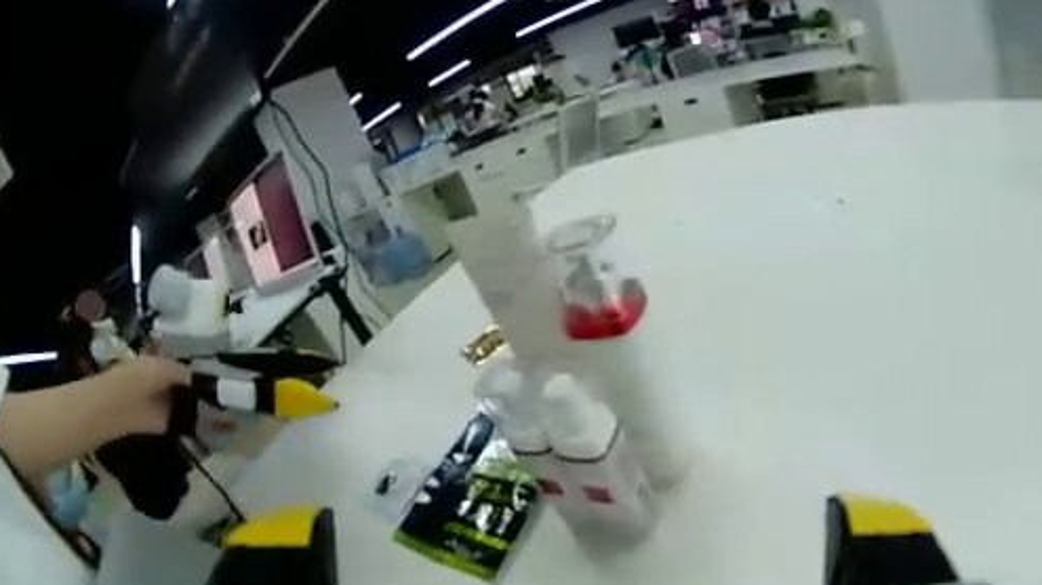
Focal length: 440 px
- Cropping slivers off the image's upper edge, which object is lost sooner, the shorter white bottle @ x=598, y=466 or the tall bottle @ x=605, y=301?
- the tall bottle
- Scanning this photo from top to bottom, which do you reach first, the shorter white bottle @ x=598, y=466 or the tall bottle @ x=605, y=301?
- the tall bottle
